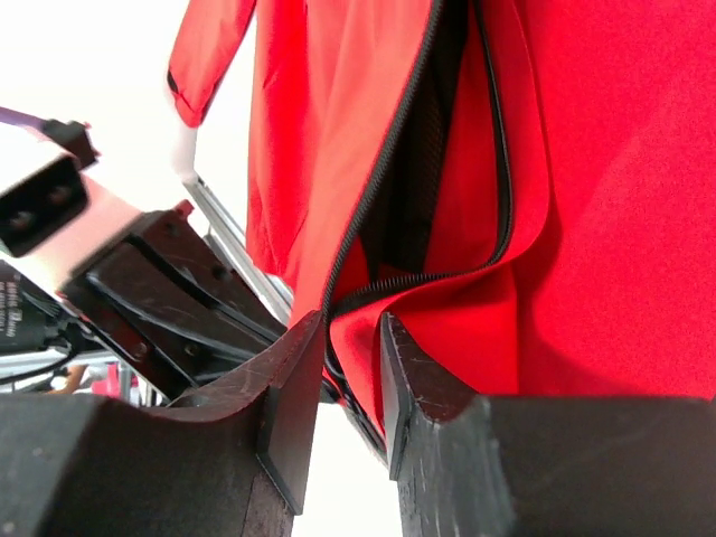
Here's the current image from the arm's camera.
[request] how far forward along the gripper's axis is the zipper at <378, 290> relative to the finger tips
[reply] 0.5in
